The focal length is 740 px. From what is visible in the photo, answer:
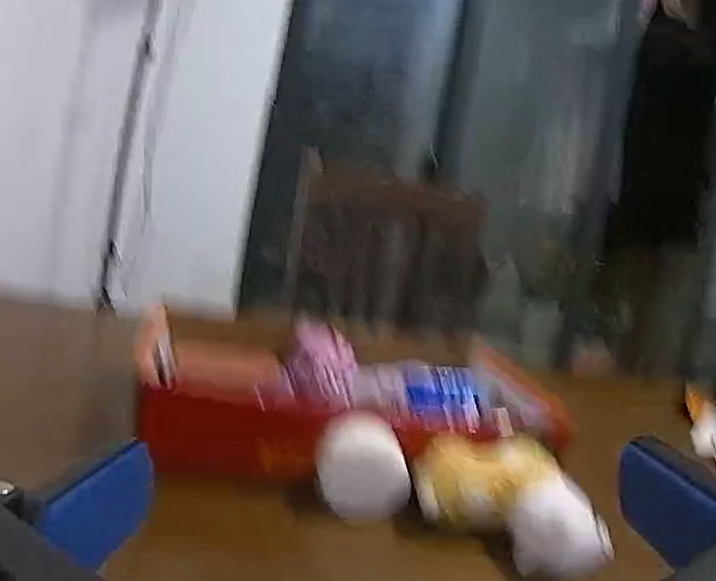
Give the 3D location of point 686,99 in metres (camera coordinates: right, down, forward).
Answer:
(1.257, -0.727, 2.549)

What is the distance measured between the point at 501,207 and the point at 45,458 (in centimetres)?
216.0

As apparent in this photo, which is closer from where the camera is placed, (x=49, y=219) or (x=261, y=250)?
(x=49, y=219)

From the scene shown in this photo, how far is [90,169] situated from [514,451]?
1853 mm

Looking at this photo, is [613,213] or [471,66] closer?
[471,66]

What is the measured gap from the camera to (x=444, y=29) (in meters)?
2.305

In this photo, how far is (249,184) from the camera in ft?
7.097

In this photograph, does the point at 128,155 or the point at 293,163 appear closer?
the point at 128,155

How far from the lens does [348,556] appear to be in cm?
43.0

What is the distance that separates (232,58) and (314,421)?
5.890 feet

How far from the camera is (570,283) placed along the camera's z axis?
2.530 m

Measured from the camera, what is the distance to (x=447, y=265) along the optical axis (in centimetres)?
161.0

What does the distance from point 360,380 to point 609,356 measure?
2329 mm

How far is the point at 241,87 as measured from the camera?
2100 mm

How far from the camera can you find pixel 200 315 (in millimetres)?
690

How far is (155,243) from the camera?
2.132 metres

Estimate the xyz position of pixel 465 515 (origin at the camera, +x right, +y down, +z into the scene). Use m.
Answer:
(0.070, 0.149, 0.468)

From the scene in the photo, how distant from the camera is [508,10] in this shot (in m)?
2.315

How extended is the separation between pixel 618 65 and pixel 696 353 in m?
1.164

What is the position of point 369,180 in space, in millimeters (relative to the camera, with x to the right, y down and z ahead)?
(23, -232, 1540)

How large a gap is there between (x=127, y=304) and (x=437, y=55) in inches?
49.81

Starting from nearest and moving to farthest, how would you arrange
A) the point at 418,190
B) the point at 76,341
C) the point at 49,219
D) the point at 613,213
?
the point at 76,341, the point at 418,190, the point at 49,219, the point at 613,213

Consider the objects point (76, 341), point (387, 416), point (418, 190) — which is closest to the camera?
point (387, 416)
